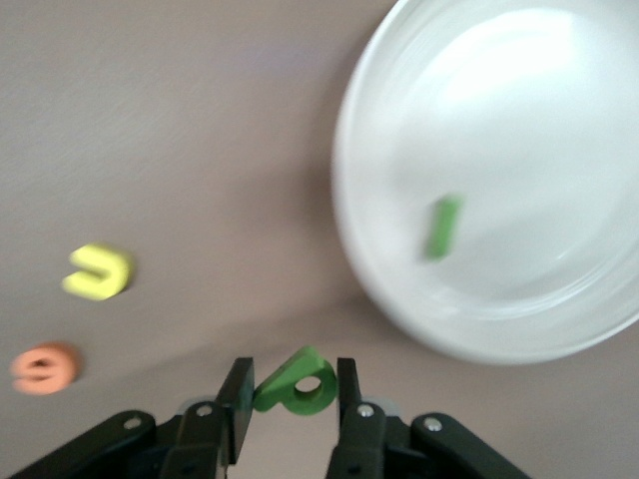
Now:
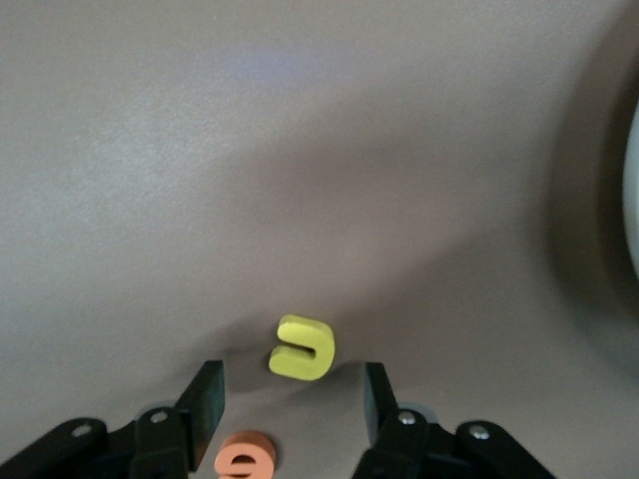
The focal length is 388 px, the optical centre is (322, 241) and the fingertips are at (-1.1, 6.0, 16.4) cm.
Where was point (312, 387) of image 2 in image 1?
[108, 305]
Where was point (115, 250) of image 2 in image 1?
out of view
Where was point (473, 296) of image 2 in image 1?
[244, 243]
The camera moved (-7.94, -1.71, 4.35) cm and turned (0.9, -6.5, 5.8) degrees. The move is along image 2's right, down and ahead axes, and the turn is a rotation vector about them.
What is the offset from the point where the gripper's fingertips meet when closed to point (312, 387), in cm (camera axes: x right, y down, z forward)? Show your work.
Same point in image 1: (108, 305)
Lens distortion: small
With the camera's turn undone = (108, 305) rotated by (-0.9, 6.5, -5.8) degrees = (169, 326)
Parallax in x = 169 - 312 = -143 px
Pixels from centre = 169 - 322 = -153 px
Depth = (focal length * move right - pixels from centre * move ahead) / parallax = (388 * (-7.94) - (-153) * 4.35) / (-143) = (-3080.72 - (-665.55)) / (-143) = -2415.17 / (-143) = 16.9 cm
Right of the camera = (x - centre x) * depth / focal length = (312 - 322) * 16.9 / 388 = -0.4 cm
Down from the camera = (y - centre y) * depth / focal length = (387 - 241) * 16.9 / 388 = 6.4 cm
Offset = (right, down, depth) - fingertips = (-0.4, 6.4, 16.9) - (-1.1, 6.0, 16.4) = (0.7, 0.4, 0.5) cm
If I closed now, would that point be between the fingertips? yes
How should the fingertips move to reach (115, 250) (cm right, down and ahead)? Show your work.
Same point in image 1: out of view, so can't triangulate
Depth: about 15.1 cm
Right of the camera = (x - centre x) * depth / focal length = (115 - 322) * 15.1 / 388 = -8.1 cm
Down from the camera = (y - centre y) * depth / focal length = (250 - 241) * 15.1 / 388 = 0.4 cm
Offset = (right, down, depth) - fingertips = (-8.1, 0.4, 15.1) - (-1.1, 6.0, 16.4) = (-7.0, -5.6, -1.3) cm
If I closed now, would that point be between the fingertips? no
